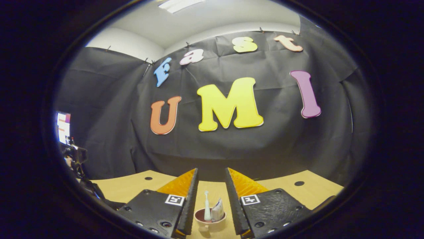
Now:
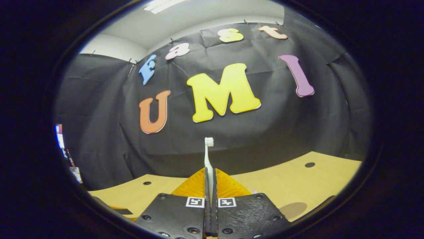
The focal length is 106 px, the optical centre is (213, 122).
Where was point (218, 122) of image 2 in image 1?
[221, 134]
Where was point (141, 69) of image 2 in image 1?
[156, 70]
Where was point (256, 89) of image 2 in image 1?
[262, 106]
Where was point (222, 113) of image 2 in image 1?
[226, 126]
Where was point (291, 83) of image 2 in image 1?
[298, 103]
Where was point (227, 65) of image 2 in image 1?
[237, 79]
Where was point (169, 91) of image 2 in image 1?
[180, 97]
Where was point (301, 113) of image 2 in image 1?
[302, 134]
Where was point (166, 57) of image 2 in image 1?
[180, 62]
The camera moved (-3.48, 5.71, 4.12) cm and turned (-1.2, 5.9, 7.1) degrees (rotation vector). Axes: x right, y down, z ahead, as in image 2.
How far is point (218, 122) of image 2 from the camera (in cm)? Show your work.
In image 1: (221, 134)
Lens distortion: small
Corrected for the turn = (221, 134) rotated by (1.2, -5.9, -7.1) degrees = (211, 131)
Parallax in y = 131 - 122 = 9 px, too small to triangulate
Estimated depth ≈ 52.3 cm
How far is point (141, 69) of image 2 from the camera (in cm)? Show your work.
In image 1: (156, 70)
Lens distortion: too large to triangulate
Estimated depth ≈ 80.1 cm
